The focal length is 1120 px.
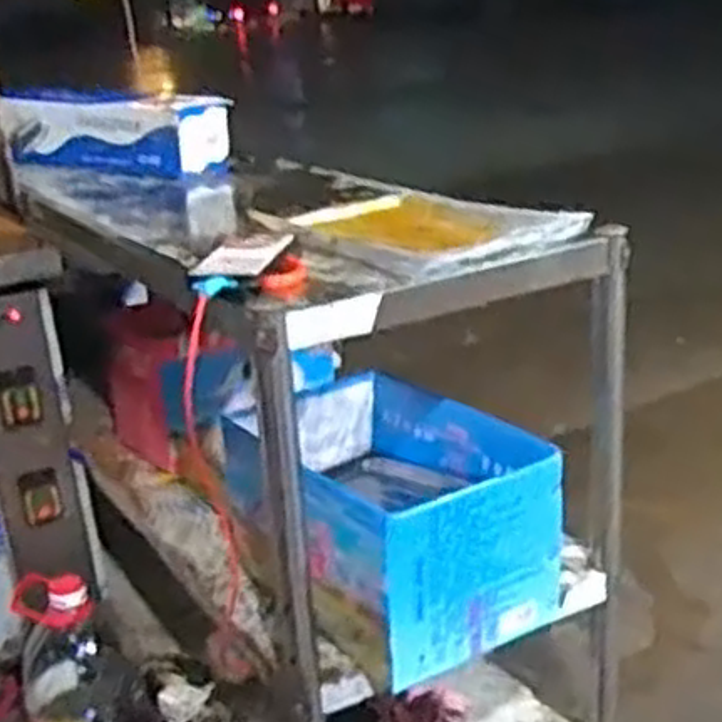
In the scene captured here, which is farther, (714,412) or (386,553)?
(714,412)

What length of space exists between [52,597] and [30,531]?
206mm

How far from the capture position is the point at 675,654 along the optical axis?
1.763 m

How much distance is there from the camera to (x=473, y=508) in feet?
3.639

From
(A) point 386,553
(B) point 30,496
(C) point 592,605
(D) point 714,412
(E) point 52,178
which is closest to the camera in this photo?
(A) point 386,553

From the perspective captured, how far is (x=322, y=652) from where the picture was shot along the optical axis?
1.169 metres

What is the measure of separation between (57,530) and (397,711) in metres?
0.592

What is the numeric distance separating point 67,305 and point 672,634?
118.1 centimetres

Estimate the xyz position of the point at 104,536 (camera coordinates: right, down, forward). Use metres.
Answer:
(-0.398, 0.274, 1.749)

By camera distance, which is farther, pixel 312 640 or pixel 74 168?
pixel 74 168

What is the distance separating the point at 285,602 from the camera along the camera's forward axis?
1.128 m

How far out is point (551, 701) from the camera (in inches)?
65.27

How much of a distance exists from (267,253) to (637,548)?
1.213 m

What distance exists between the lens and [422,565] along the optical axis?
1.096 m

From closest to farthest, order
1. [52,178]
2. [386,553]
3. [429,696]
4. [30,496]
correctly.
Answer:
[386,553], [429,696], [30,496], [52,178]

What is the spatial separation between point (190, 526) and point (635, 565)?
3.005 feet

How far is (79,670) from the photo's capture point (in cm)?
153.2

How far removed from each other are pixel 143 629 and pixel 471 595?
0.745 m

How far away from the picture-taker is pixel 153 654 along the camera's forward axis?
1684 millimetres

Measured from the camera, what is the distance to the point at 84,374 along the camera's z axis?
205.7cm

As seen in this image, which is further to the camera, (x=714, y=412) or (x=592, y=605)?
(x=714, y=412)

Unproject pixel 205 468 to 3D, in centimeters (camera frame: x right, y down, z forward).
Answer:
(-22.4, 15.5, 162.2)

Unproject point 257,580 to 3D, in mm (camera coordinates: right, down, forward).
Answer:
(-119, 251, 1284)
